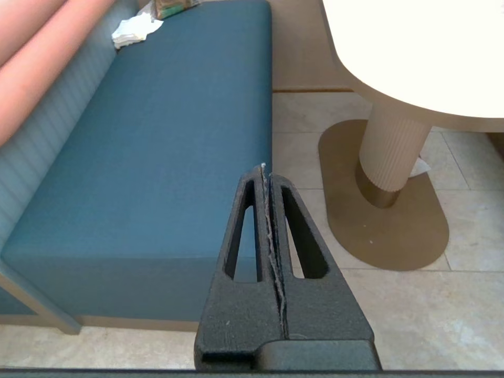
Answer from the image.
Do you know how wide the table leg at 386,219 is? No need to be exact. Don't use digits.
Four hundred one millimetres.
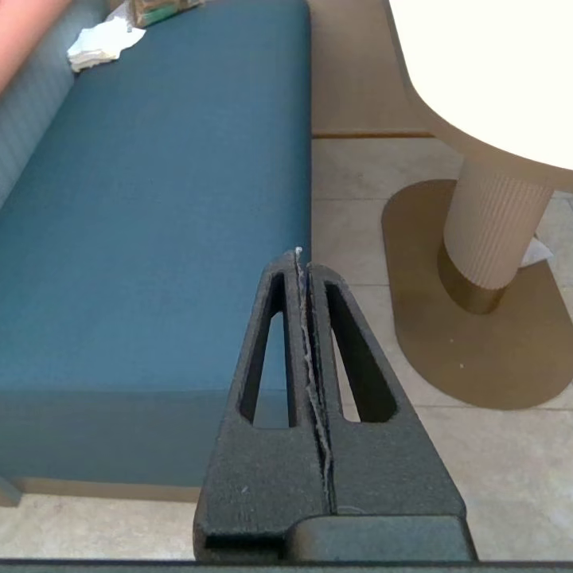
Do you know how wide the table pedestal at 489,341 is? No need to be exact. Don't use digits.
Four hundred five millimetres.
